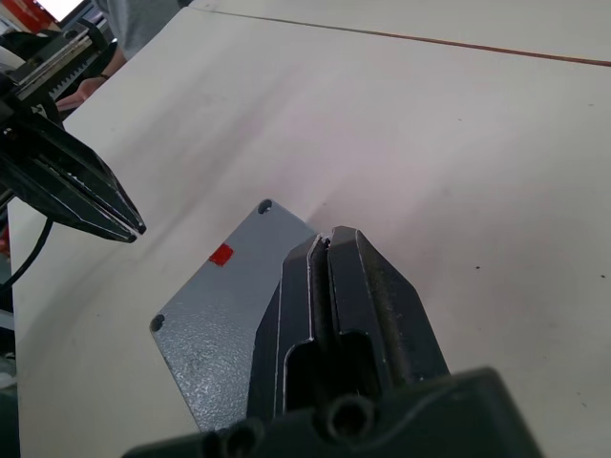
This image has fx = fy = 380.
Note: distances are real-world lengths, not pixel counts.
How much is the distance from pixel <304, 341> to pixel <403, 316>? Round it.

2 cm

I'm trying to figure out if pixel <219, 273> or pixel <304, 341> is closer to the camera. Which?

Pixel <304, 341>

Please tell me the depth of the lid at <224, 320> as seen from the camera. Round it.

13 cm

